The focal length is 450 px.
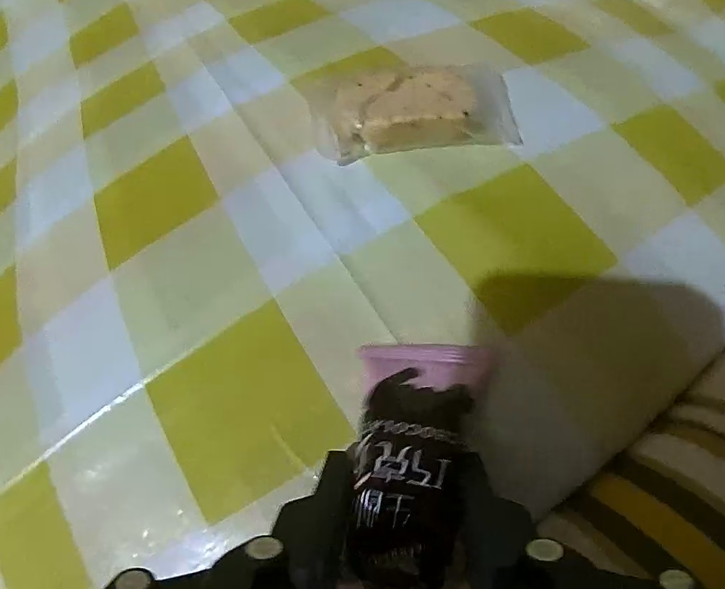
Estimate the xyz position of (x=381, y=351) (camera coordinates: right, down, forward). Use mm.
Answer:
(6, 17, 131)

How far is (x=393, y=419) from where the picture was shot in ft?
0.357

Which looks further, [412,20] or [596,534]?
[412,20]

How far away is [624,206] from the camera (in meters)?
0.154

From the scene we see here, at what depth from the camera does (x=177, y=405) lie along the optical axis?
0.448 feet

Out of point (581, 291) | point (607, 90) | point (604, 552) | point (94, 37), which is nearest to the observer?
point (604, 552)

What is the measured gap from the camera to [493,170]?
16.6 cm

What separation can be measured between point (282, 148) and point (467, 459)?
14.5 centimetres

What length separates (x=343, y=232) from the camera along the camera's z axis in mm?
159

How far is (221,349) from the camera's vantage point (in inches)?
5.67

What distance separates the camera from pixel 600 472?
0.116 metres

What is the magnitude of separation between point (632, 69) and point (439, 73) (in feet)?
0.412

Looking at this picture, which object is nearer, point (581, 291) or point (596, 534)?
point (596, 534)

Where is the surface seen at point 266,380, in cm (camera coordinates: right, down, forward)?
(-3.1, 2.7, 13.7)

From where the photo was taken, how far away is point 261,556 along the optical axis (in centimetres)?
6.9

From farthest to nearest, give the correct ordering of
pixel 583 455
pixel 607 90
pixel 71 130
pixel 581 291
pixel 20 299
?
pixel 71 130 > pixel 607 90 > pixel 20 299 > pixel 581 291 > pixel 583 455

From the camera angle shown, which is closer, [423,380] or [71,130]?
[423,380]

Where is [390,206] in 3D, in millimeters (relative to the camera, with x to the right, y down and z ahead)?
(10, -33, 162)

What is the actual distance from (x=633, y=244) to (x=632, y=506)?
0.319ft

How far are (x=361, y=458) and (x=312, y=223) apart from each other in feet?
0.296

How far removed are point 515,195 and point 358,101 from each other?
0.244 feet

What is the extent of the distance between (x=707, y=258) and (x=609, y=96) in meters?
0.099

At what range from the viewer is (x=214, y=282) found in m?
0.156
